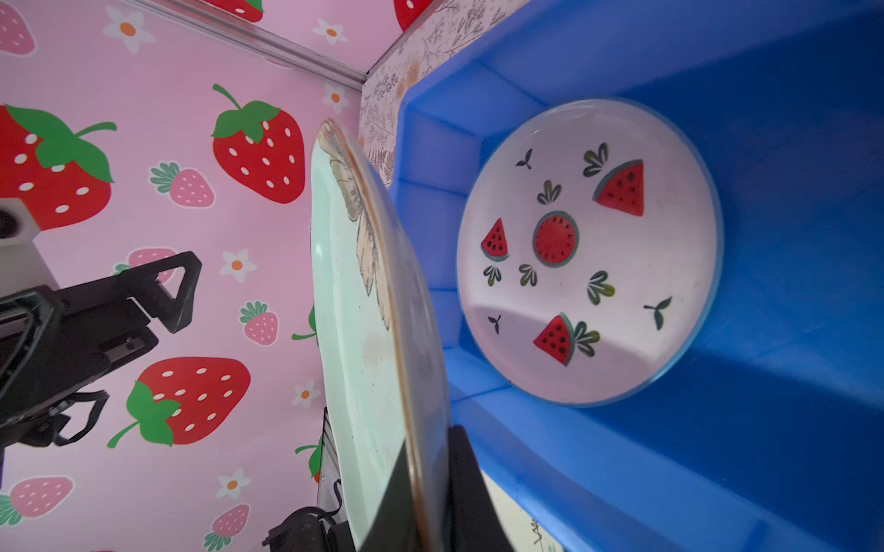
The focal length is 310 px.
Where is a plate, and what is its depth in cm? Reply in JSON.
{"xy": [590, 236], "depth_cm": 21.1}
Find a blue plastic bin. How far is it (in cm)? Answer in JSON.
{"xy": [735, 458], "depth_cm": 15.7}
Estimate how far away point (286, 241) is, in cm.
67.3
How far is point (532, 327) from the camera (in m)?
0.25
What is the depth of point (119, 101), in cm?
51.0
